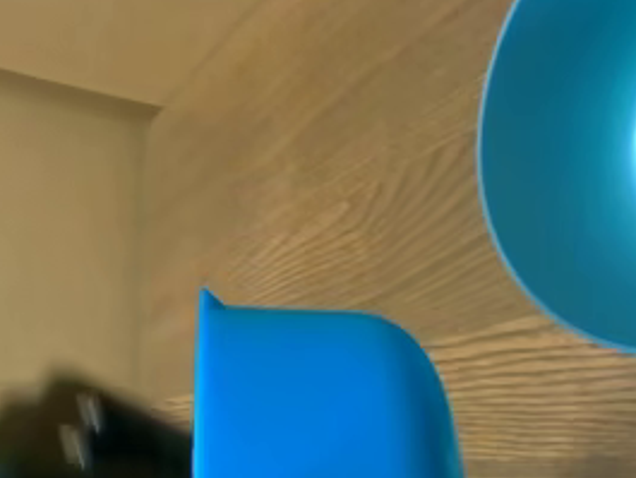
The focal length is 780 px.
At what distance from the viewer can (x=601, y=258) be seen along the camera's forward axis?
31.4cm

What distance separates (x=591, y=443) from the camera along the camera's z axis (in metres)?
0.384

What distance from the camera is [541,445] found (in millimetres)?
408

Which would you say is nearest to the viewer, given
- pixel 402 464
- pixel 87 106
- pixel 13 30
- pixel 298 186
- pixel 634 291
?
pixel 402 464

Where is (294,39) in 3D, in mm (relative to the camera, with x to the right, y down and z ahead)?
(-23, -176, 703)

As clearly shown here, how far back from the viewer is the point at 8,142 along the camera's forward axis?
0.882 meters

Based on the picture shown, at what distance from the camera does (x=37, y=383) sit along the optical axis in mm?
857

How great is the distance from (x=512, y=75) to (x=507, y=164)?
0.116 ft

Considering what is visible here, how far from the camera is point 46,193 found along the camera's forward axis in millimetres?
902

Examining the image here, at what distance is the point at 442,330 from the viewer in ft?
1.583

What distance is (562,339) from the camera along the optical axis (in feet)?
1.338

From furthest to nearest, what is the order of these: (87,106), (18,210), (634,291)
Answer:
(87,106) → (18,210) → (634,291)

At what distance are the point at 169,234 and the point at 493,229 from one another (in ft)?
2.104

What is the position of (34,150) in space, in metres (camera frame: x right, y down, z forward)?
(-0.338, -0.106, 0.901)

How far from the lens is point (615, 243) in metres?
0.321

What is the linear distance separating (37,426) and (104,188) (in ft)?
2.714

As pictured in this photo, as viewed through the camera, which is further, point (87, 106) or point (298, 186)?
point (87, 106)

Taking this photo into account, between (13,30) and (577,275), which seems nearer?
(577,275)

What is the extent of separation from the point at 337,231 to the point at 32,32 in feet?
1.328

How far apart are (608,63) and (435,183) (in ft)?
0.615

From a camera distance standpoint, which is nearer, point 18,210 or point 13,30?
point 13,30

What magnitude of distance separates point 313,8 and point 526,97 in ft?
1.290

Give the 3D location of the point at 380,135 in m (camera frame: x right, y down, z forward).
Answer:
(0.043, -0.073, 0.570)
